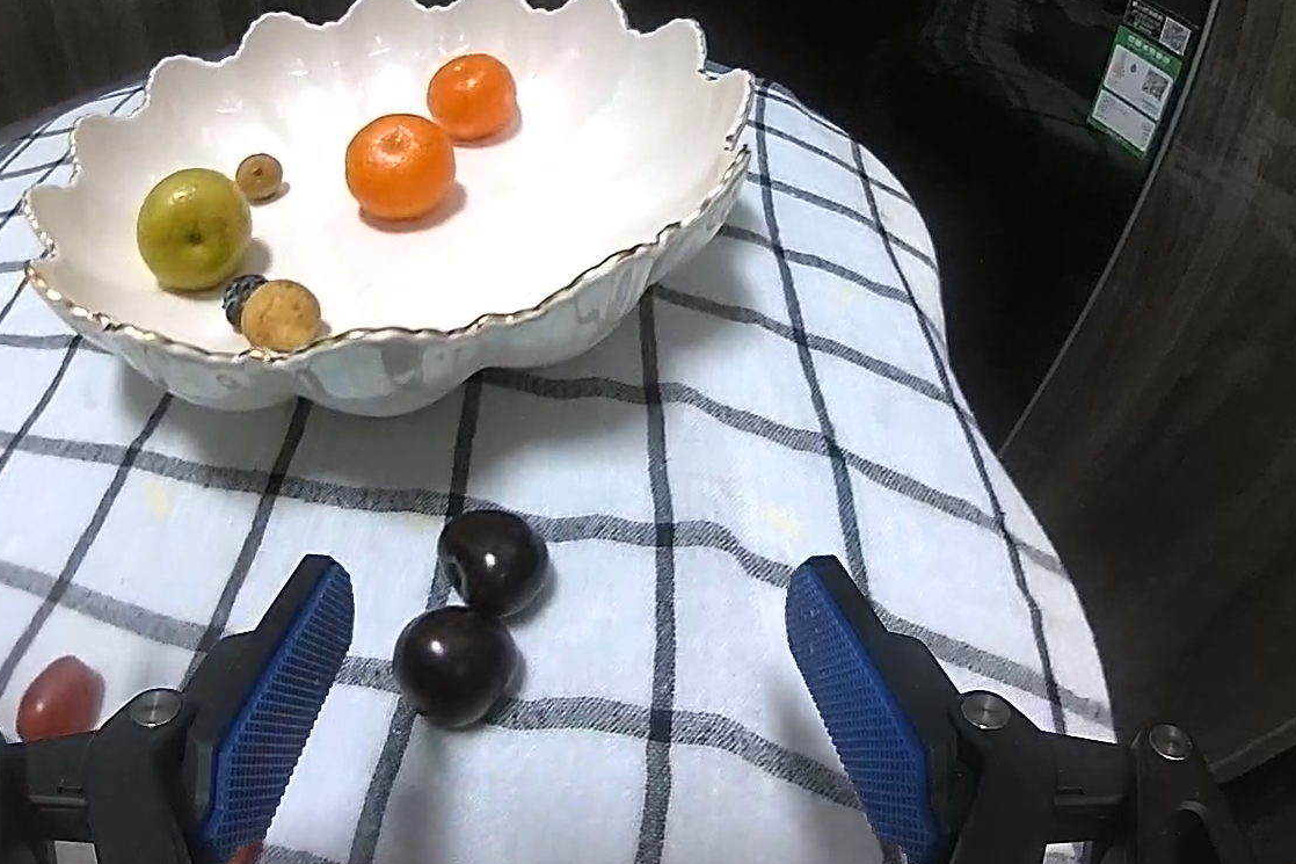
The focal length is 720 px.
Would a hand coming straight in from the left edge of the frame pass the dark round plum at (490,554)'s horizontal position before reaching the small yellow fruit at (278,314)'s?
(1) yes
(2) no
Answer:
2
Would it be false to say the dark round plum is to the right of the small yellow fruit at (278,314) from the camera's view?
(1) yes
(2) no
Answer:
2
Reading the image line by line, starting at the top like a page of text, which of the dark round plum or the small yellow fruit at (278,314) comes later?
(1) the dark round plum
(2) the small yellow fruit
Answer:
1
